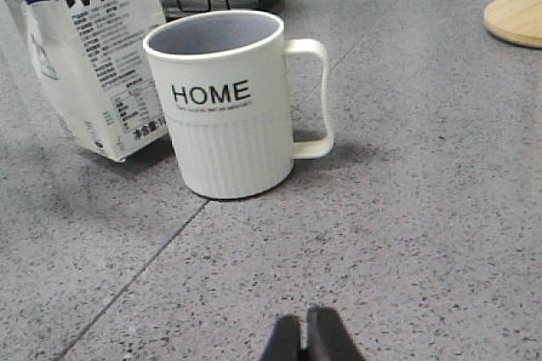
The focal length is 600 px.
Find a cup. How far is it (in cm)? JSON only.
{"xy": [218, 67], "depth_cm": 32.3}
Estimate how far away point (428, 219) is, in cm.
34.0
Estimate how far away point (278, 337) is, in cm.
10.2
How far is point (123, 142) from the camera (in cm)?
39.3
